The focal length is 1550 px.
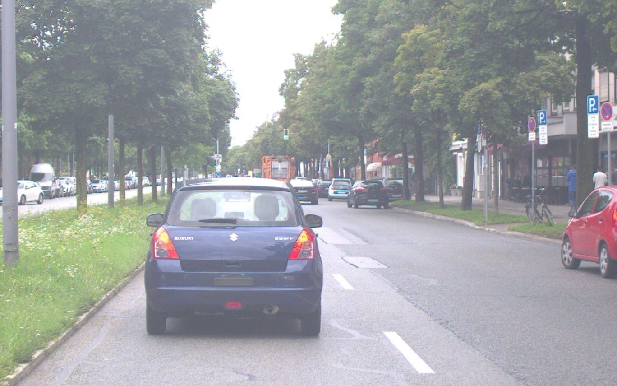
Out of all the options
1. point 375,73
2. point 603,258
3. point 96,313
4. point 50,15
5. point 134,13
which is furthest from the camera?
point 375,73

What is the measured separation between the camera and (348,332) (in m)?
15.3

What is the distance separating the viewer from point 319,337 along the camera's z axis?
14123 mm

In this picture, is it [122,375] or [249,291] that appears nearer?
[122,375]

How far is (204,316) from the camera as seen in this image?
13.7 metres

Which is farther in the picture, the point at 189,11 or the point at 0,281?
the point at 189,11

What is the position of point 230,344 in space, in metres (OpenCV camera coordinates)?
(-0.70, 1.36, 14.00)

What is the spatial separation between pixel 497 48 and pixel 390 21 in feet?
128

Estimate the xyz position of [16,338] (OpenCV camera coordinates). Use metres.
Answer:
(-2.26, 1.12, 11.89)

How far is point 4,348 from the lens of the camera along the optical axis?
11.6 metres

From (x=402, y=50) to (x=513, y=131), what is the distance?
54.3 feet

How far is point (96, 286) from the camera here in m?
16.7

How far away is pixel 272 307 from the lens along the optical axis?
1376cm

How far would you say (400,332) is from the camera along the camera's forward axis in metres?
15.4

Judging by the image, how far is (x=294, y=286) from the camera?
1370cm

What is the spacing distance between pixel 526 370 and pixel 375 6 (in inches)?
2564

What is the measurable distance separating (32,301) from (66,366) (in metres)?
2.28

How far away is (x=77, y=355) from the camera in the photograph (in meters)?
12.9

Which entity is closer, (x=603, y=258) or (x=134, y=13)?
(x=603, y=258)

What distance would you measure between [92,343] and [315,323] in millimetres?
2000

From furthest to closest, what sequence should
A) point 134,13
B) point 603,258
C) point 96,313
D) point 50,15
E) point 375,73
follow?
point 375,73
point 134,13
point 50,15
point 603,258
point 96,313

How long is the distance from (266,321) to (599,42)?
2600 centimetres

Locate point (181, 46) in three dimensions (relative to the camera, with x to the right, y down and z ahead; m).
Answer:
(-3.19, -3.64, 38.57)
